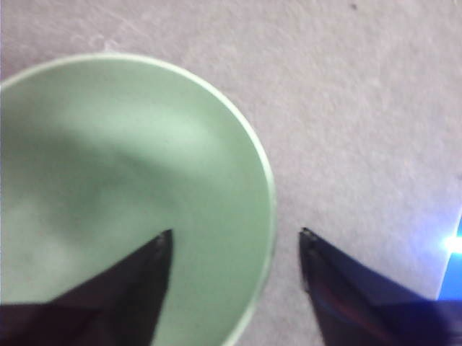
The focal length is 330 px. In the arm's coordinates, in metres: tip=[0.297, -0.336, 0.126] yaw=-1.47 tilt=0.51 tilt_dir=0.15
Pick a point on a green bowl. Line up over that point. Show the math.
Green bowl: at (124, 149)
Spot straight below the gripper: (238, 236)
Error right in the image ≈ -0.075 m
Error up in the image ≈ 0.056 m
Image right, in the arm's axes = (cos(yaw), sin(yaw)) = (cos(-1.47), sin(-1.47)) = (0.101, -0.995)
Image up, in the arm's axes = (-sin(yaw), cos(yaw)) = (0.995, 0.101)
Move = error right · image right + error up · image up = -0.075 · (0.101, -0.995) + 0.056 · (0.995, 0.101) = (0.048, 0.080) m
New position = tip + move = (0.297, -0.336) + (0.048, 0.080) = (0.345, -0.256) m
Distance to move = √(0.048² + 0.080²) = 0.093 m
Lined up to begin with (within 0.02 m)? 0.093 ≥ 0.02, so no
